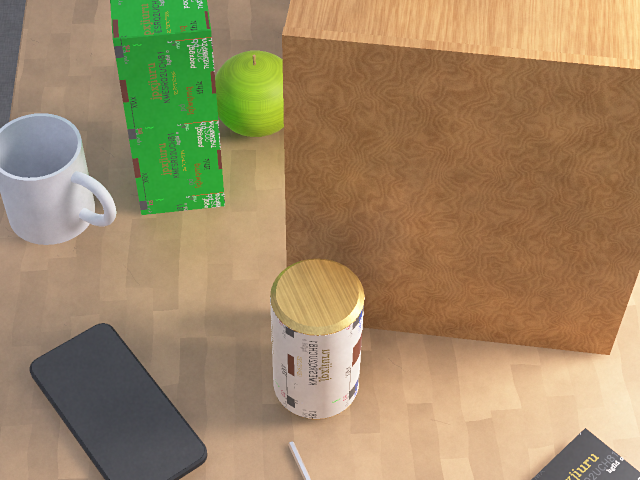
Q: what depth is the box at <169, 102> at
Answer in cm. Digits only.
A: 95.6
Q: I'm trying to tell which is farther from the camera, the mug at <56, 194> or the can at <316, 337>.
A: mug
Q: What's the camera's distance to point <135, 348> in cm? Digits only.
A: 97.2
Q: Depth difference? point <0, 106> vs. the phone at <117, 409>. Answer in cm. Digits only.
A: 126.2
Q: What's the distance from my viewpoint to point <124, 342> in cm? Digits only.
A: 96.7
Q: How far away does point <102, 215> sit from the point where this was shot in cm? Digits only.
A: 101.5
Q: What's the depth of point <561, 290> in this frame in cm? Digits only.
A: 91.5
